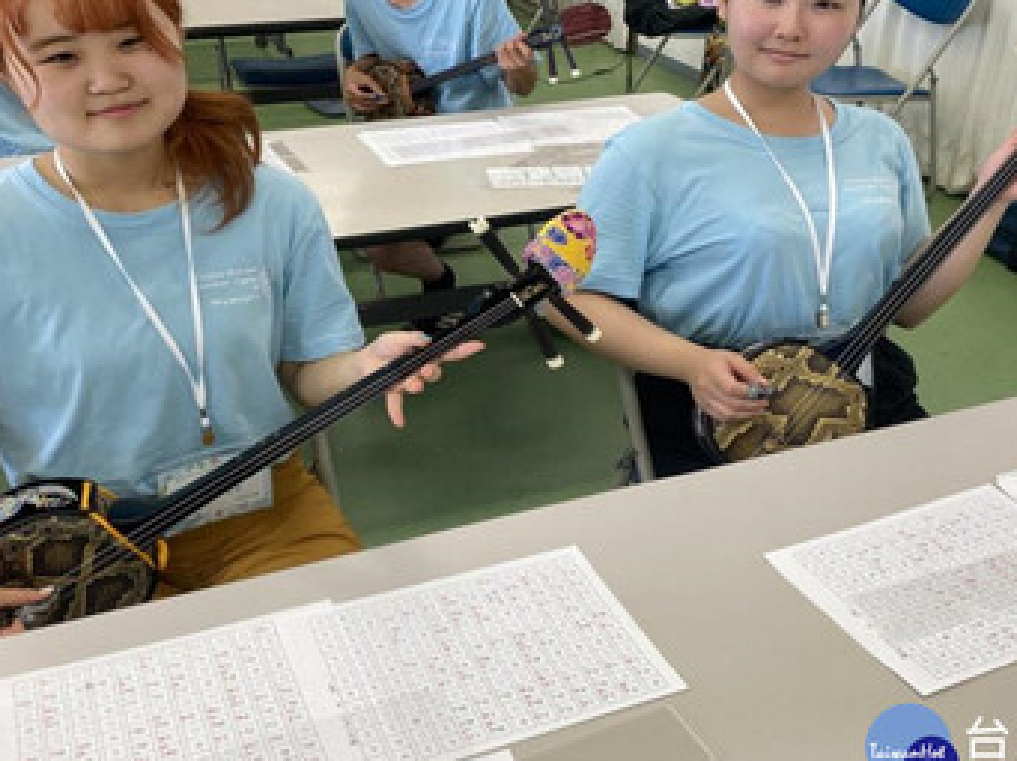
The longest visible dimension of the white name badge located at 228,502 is 11.0 cm.
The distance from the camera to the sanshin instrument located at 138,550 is 106.3 cm.
